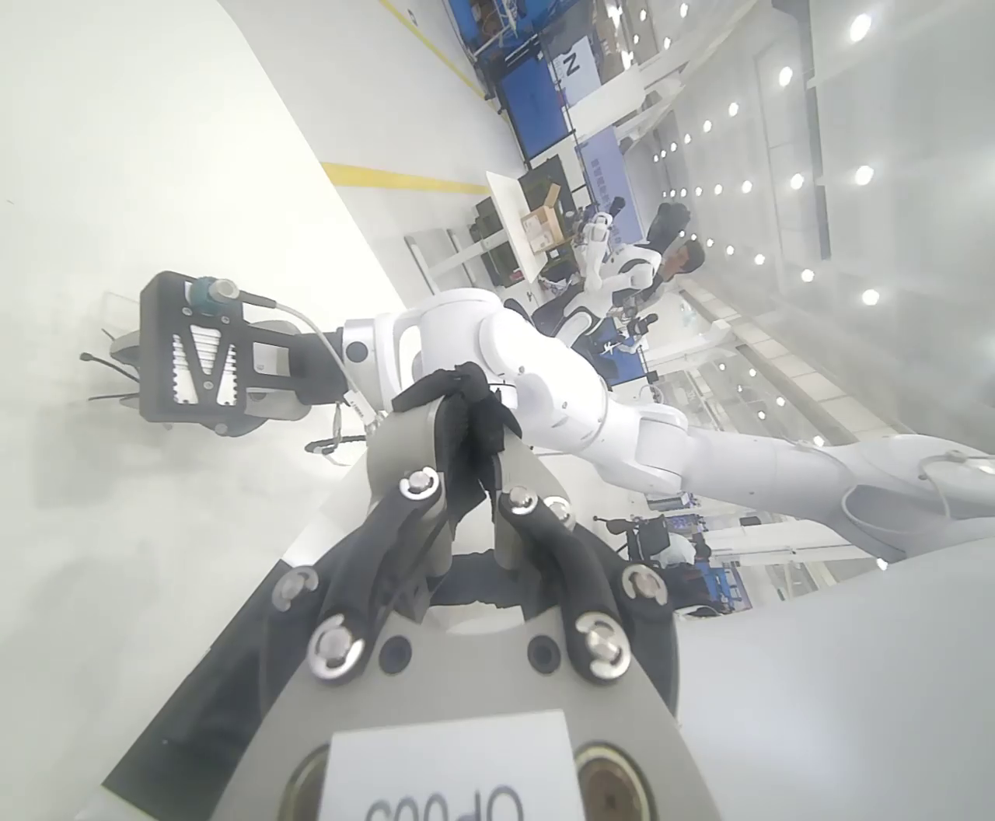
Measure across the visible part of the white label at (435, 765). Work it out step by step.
Real span: about 3.3 cm
Endpoints: (328, 765), (574, 765)
Span in pixels = 574 - 328 = 246 px
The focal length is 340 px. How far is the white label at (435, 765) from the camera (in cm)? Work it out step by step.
Distance from the camera = focal length * real span / span in pixels = 340 * 3.3 / 246 = 4.6 cm
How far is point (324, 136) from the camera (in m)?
1.649
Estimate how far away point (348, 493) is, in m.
0.437
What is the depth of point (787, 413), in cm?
499.6
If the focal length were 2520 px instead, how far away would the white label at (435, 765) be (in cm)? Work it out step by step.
Distance from the camera = focal length * real span / span in pixels = 2520 * 3.3 / 246 = 33.8 cm
